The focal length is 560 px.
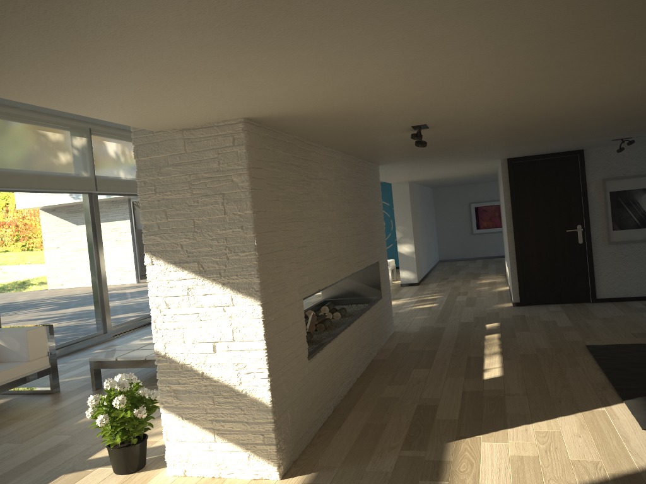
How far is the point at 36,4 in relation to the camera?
1.35 meters

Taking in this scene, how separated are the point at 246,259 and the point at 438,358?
2.82m

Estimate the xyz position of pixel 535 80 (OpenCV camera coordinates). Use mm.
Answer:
(1043, -758, 2741)

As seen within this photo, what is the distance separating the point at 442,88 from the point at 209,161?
4.19 feet

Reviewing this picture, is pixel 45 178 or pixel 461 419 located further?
pixel 45 178

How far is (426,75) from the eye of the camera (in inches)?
95.5

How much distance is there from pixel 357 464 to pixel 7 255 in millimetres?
5108

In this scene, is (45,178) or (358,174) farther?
(45,178)

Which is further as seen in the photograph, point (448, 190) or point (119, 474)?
point (448, 190)

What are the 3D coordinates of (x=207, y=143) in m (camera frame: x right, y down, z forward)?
(-0.63, -0.50, 3.03)

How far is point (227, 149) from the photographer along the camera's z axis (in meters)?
2.99

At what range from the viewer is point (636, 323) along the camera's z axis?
5.78 meters

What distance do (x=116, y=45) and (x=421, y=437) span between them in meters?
2.77

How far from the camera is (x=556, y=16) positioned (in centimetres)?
181

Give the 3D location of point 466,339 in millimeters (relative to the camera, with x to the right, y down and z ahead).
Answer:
(1493, 1089, 5819)

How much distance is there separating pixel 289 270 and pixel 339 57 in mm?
1656

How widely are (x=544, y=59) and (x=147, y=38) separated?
5.30ft

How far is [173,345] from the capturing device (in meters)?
3.15

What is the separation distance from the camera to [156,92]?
2271 millimetres

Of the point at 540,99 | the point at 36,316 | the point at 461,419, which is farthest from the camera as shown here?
the point at 36,316

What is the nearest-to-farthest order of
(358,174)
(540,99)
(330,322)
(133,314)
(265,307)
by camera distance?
(265,307) → (540,99) → (330,322) → (358,174) → (133,314)

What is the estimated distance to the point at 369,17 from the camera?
166 cm

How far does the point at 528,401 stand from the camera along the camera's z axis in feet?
12.6
